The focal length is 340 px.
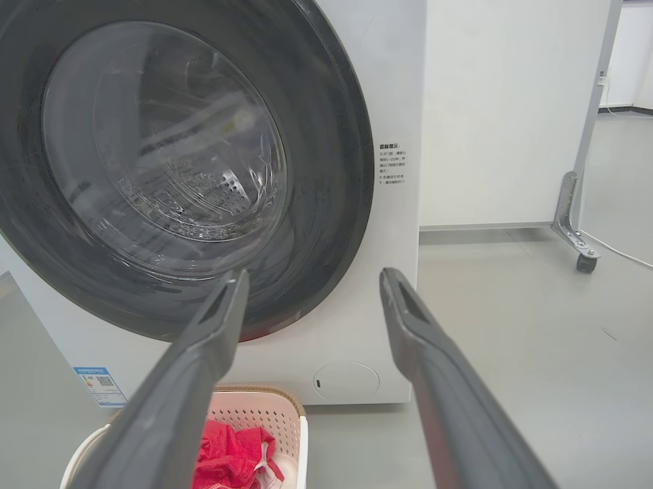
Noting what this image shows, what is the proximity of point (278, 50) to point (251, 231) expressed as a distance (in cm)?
21.8

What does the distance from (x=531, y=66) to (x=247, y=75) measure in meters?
0.86

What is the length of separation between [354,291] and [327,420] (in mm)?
291

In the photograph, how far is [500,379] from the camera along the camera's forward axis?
0.65m

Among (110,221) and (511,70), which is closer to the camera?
(110,221)

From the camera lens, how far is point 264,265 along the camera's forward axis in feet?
1.47

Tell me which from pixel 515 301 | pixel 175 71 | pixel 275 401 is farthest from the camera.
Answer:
pixel 515 301

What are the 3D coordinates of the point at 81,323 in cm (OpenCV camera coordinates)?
(-39.1, 12.6, 52.0)

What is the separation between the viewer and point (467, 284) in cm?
96.1

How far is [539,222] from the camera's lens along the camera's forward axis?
3.552ft

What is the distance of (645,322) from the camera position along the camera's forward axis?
747 millimetres

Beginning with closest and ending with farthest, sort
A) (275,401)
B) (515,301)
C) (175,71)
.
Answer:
(175,71), (275,401), (515,301)

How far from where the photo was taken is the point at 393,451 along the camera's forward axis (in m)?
0.54

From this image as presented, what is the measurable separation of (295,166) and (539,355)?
0.66 m

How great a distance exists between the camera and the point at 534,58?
34.62 inches

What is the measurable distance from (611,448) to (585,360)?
20.5 centimetres

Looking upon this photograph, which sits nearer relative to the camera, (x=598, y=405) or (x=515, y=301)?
(x=598, y=405)

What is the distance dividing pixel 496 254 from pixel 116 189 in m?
1.07

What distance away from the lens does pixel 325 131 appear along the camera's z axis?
36.8cm

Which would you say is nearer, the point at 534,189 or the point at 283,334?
the point at 283,334

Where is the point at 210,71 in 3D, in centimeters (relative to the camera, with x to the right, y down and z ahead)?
(-12.4, -18.5, 37.1)

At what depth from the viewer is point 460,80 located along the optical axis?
2.992ft

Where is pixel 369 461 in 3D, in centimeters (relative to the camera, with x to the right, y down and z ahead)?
(7.1, 35.9, 52.6)
